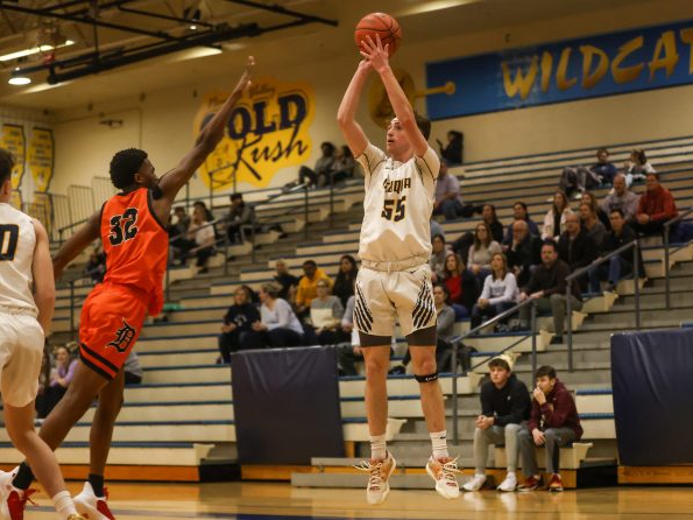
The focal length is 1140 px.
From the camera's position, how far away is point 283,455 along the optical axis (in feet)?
41.9

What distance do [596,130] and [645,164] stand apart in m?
3.70

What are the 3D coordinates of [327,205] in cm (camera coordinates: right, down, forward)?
(-36, -105, 2212)

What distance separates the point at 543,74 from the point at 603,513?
1506cm

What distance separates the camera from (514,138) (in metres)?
22.2

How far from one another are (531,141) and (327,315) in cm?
832

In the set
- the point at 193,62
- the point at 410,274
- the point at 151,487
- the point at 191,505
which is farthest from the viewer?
the point at 193,62

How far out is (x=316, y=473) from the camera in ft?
39.5

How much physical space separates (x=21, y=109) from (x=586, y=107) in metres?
14.4

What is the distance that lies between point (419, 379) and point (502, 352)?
6091mm

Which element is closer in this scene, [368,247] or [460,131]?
[368,247]

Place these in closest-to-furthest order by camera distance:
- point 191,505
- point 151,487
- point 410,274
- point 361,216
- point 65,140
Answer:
point 410,274, point 191,505, point 151,487, point 361,216, point 65,140

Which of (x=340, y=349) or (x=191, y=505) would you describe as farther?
(x=340, y=349)

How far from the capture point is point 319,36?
22951 millimetres

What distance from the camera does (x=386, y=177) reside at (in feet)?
22.6

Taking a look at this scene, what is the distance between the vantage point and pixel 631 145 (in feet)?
67.5

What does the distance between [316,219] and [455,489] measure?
50.6ft

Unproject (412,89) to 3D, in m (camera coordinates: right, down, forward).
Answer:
(1.36, -3.48, 23.26)

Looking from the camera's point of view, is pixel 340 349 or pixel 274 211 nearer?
pixel 340 349

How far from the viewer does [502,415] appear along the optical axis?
11.2m

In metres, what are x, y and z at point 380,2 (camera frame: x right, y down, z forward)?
(0.64, -4.88, 21.64)

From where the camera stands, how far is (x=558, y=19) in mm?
21769

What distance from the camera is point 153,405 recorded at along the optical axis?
15.1 meters
